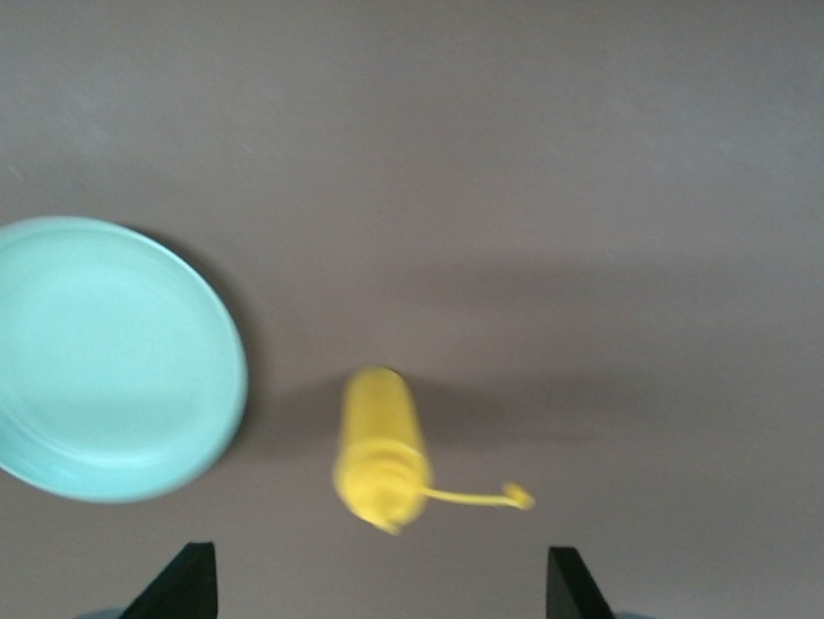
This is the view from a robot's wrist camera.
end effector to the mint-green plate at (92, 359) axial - 0.240 m.
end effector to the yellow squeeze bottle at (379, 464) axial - 0.128 m.
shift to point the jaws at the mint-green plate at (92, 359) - Left: 0.223 m, up: 0.028 m.
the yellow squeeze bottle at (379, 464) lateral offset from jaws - Left: 0.011 m.
